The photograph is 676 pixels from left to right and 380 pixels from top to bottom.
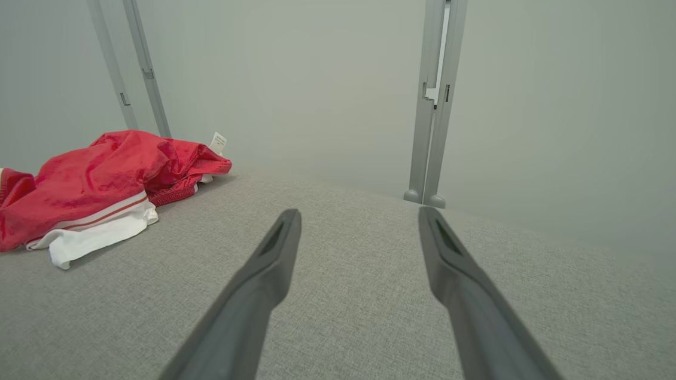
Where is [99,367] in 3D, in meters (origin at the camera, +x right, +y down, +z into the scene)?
(-0.184, 0.137, 0.225)

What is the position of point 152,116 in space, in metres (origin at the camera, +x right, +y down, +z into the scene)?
(-0.687, -0.272, 1.111)

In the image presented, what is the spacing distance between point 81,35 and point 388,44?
785 millimetres

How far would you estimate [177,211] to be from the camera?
1.380 feet

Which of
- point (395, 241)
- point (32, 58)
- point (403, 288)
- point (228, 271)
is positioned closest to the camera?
point (403, 288)

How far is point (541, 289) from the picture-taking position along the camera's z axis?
0.269m

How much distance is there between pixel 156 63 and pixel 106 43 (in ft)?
0.874

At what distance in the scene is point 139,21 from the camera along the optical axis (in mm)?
1025

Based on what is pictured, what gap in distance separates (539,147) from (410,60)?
1.055ft

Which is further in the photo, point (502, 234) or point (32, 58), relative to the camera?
point (32, 58)

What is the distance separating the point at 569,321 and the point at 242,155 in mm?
975

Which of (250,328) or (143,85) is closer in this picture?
(250,328)

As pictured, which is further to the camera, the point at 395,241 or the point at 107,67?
the point at 107,67

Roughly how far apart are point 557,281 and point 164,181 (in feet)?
1.668

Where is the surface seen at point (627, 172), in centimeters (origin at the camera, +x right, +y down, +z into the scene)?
(53.2, -3.3, 51.0)

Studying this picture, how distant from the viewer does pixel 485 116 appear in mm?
602

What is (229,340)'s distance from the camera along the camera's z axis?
6.2 cm

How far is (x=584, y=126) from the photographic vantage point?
520 mm

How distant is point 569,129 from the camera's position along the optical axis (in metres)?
0.534

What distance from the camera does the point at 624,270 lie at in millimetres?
297

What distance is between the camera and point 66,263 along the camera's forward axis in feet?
1.054

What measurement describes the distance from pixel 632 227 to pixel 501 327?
0.720 metres

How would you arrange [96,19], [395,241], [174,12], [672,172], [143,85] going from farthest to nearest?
[143,85] → [174,12] → [96,19] → [672,172] → [395,241]
